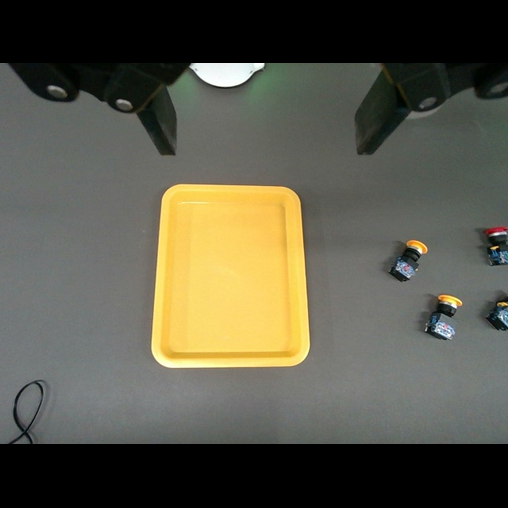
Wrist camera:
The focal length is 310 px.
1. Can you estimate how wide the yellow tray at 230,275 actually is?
269 millimeters
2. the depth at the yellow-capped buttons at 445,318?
560 millimeters
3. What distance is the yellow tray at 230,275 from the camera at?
573 millimeters
